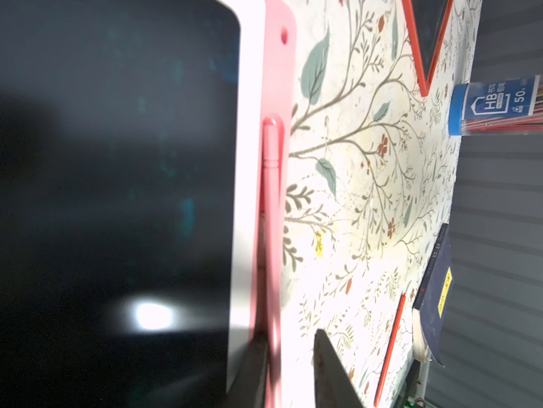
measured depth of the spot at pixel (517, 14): 41.2cm.
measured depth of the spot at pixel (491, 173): 45.9cm.
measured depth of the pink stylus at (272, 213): 8.7cm.
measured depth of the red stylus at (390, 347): 25.3cm.
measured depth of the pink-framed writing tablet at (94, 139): 5.1cm.
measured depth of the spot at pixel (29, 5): 4.2cm.
